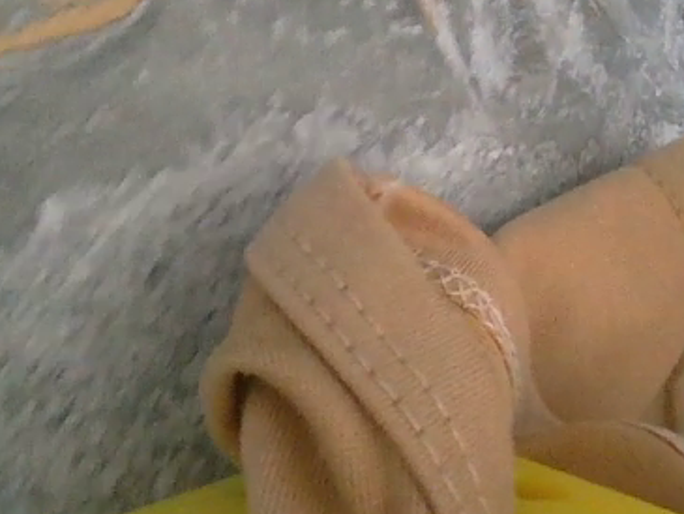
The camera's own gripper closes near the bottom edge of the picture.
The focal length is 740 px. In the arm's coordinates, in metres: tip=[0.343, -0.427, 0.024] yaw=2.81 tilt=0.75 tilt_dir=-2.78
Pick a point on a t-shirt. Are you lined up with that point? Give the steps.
T-shirt: at (398, 385)
Where the gripper would land if lowered straight down: (358, 473)
Gap right in the picture ≈ -0.017 m (measured parallel to the ground, though from here the point appears right of the landing spot)
Gap up in the picture ≈ 0.021 m
Picture right, in the arm's axes = (cos(yaw), sin(yaw)) = (cos(2.81), sin(2.81)) = (-0.946, 0.326)
Picture up, in the arm's axes = (-sin(yaw), cos(yaw)) = (-0.326, -0.946)
Move = gap right × picture right + gap up × picture up = -0.017 × (-0.946, 0.326) + 0.021 × (-0.326, -0.946) = (0.009, -0.025) m
New position = tip + move = (0.343, -0.427) + (0.009, -0.025) = (0.352, -0.452) m
Length of the move = √(0.009² + (-0.025)²) = 0.027 m
Lined up (within 0.02 m)? 0.027 ≥ 0.02, so no
